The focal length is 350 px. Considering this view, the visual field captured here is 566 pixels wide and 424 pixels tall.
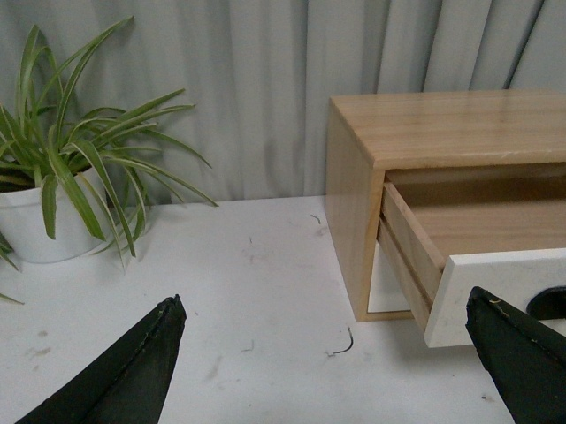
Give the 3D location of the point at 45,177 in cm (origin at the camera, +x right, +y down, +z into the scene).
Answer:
(-29.6, -4.9, 43.6)

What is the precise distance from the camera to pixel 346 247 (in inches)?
17.95

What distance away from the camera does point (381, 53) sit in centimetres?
54.1

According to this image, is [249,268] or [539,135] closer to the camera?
[539,135]

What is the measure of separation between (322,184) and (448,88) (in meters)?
0.264

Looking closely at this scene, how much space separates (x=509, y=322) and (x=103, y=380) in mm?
89

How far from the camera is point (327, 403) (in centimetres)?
33.5

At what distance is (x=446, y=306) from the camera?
22.3 cm

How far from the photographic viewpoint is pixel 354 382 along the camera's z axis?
0.352 metres

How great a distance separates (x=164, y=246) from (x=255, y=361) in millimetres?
269

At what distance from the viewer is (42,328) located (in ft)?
1.389

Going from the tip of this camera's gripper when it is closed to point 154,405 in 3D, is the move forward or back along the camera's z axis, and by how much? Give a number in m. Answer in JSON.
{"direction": "back", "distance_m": 0.019}

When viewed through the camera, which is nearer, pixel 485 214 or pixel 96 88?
pixel 485 214

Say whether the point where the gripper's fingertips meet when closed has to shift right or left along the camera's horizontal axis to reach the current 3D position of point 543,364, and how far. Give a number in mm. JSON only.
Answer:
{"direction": "right", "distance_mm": 46}

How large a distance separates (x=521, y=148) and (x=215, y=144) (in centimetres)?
45.9

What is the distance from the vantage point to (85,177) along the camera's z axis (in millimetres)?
486

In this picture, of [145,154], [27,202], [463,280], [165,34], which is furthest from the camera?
[145,154]

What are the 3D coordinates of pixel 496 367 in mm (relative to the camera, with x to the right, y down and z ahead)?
(54, 38, 88)

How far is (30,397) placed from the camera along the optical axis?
1.140 ft

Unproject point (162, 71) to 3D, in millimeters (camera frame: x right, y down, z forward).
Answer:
(-187, -226, 543)

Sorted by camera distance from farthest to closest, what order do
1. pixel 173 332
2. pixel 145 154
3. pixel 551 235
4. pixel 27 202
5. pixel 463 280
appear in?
pixel 145 154 > pixel 27 202 > pixel 551 235 > pixel 463 280 > pixel 173 332

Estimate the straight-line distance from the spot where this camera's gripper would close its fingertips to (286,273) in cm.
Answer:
40.3

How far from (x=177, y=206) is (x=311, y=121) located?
0.977 feet

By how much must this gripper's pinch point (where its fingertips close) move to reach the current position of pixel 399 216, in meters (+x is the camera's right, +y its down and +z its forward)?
(0.087, -0.021, 0.190)

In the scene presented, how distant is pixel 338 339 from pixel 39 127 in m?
0.516

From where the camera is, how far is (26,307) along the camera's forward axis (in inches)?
17.85

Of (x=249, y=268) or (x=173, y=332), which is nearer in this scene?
(x=173, y=332)
